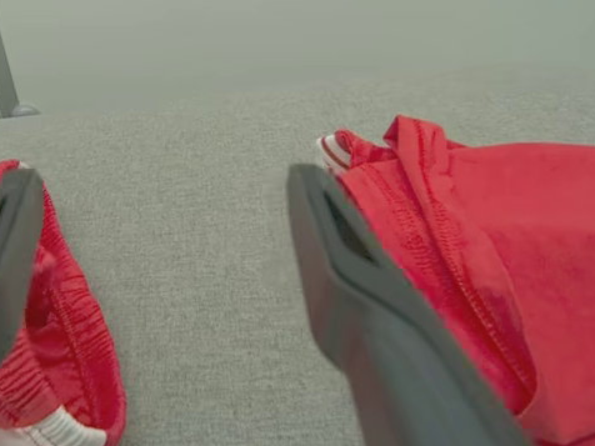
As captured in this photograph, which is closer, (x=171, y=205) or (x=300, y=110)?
(x=171, y=205)

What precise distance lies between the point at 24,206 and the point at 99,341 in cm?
17.6

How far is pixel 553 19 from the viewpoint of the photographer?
2.705ft

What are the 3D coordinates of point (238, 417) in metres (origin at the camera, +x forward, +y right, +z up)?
(0.250, -0.024, -0.074)

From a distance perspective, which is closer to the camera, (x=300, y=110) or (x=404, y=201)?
(x=404, y=201)

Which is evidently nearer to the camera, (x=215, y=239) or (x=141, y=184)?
(x=215, y=239)

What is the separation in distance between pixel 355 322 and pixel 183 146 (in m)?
0.341

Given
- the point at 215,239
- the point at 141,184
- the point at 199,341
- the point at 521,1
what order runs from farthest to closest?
the point at 521,1, the point at 141,184, the point at 215,239, the point at 199,341

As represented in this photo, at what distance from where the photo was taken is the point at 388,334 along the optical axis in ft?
0.272

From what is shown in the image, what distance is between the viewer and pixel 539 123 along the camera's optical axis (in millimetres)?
443

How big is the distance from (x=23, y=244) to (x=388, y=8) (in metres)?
0.756

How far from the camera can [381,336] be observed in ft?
0.271

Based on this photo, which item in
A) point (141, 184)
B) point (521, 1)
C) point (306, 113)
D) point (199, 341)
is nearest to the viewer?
point (199, 341)

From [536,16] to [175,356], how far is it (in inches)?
28.26

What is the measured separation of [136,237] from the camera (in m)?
0.328

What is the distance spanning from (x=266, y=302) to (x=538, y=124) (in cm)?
24.6

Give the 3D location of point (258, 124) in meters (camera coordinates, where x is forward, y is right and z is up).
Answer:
(0.437, -0.027, 0.068)

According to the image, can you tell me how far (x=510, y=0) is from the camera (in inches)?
31.51

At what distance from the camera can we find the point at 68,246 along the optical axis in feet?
1.055

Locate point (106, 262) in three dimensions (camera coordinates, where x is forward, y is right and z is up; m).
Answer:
(0.312, -0.097, -0.022)

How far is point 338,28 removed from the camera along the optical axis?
783 millimetres

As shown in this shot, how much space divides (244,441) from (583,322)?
131mm

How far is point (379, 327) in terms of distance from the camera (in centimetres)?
8.4
